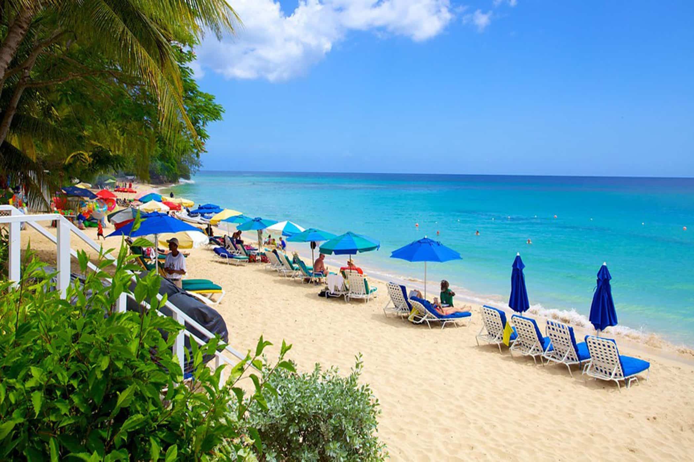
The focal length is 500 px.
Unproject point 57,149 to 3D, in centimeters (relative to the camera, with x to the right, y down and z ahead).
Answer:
(-685, -192, 1185)

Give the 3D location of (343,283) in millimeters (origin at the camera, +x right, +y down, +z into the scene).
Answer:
(-87, 1336, 12641)

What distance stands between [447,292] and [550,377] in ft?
11.6

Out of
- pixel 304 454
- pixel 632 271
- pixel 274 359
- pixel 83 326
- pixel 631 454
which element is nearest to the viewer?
pixel 83 326

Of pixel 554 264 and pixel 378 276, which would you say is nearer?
pixel 378 276

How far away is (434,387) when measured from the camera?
23.0ft

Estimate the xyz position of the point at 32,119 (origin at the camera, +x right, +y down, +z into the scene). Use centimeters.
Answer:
(-646, -229, 1030)

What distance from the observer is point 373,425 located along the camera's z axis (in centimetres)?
303

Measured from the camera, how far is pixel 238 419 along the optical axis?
4.95ft

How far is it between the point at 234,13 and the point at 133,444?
744 cm

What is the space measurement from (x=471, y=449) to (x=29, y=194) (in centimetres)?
1005

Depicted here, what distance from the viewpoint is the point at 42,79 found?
1044 cm

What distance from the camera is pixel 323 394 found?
2.97 metres

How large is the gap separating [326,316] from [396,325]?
1491mm

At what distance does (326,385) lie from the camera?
10.1 ft

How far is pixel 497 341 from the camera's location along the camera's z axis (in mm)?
9203

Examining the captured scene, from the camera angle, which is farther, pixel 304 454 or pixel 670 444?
pixel 670 444

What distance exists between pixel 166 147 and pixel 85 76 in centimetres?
273

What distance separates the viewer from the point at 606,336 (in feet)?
38.1

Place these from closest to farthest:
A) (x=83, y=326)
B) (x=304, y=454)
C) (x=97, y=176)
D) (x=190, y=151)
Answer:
1. (x=83, y=326)
2. (x=304, y=454)
3. (x=190, y=151)
4. (x=97, y=176)

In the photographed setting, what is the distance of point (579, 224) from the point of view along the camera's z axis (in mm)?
44375

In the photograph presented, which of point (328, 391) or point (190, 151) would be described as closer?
point (328, 391)

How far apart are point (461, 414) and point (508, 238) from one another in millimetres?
28908
